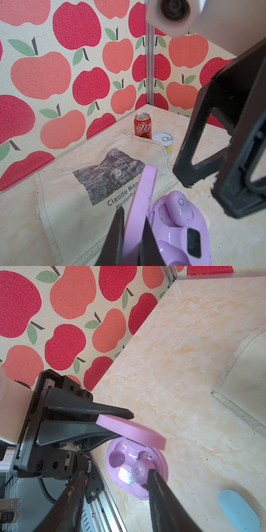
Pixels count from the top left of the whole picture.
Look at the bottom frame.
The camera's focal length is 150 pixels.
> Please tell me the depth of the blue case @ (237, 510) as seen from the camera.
~27.9 centimetres
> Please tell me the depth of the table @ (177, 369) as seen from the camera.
~47.6 centimetres
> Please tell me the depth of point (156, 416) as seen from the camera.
~44.9 centimetres
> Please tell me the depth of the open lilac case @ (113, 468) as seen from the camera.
~12.9 centimetres
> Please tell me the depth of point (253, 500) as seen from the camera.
~29.3 centimetres
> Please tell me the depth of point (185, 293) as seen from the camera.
~59.0 centimetres
